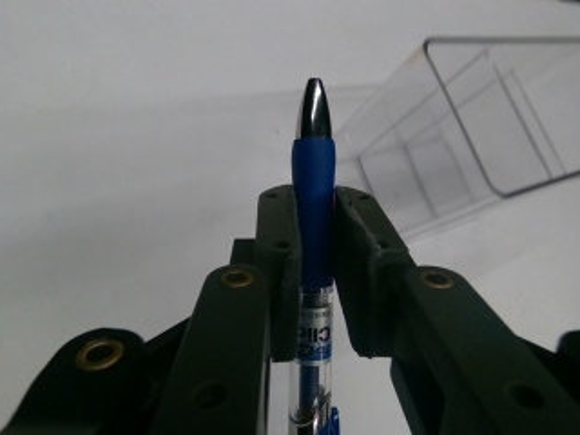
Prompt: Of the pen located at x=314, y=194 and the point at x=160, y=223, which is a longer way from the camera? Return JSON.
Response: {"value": "point at x=160, y=223"}

